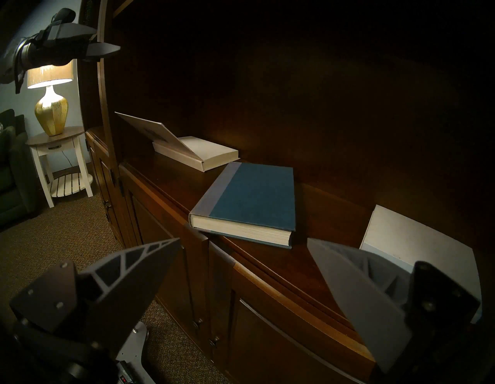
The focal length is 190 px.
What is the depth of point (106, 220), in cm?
137.5
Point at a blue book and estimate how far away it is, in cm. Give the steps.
Pixel: (248, 204)
Opposite edges: (205, 192), (294, 208)
Apparent size = √((294 − 205)² + (208 − 192)²) = 90 px
True size ≈ 16.0 cm
Depth = focal length × true size / apparent size = 190 × 16.0 / 90 = 33.8 cm
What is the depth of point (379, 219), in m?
0.329
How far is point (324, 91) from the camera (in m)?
0.379
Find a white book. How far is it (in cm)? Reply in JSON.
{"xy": [203, 155], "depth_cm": 51.5}
